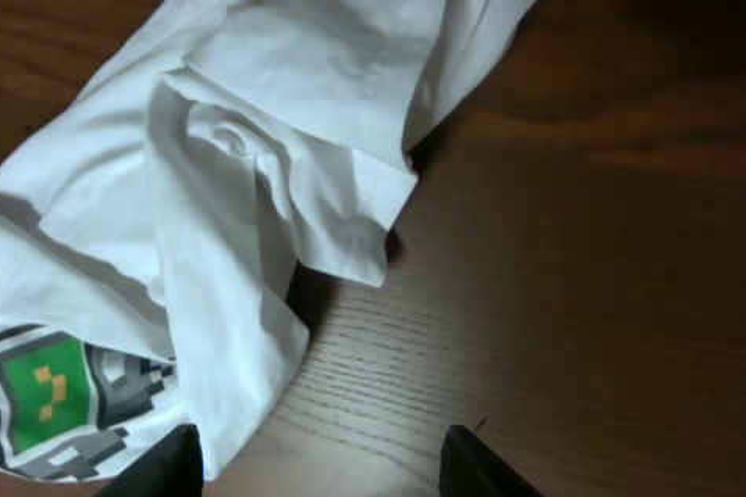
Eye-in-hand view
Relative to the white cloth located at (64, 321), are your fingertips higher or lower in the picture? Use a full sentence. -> The fingertips are lower in the picture.
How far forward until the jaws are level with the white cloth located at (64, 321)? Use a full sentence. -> Along where the gripper points, the separation between its tips and the white cloth is 7.0 inches.
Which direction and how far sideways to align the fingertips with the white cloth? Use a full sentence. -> The lateral move that lines the hand up with the white cloth is 5.8 inches left.
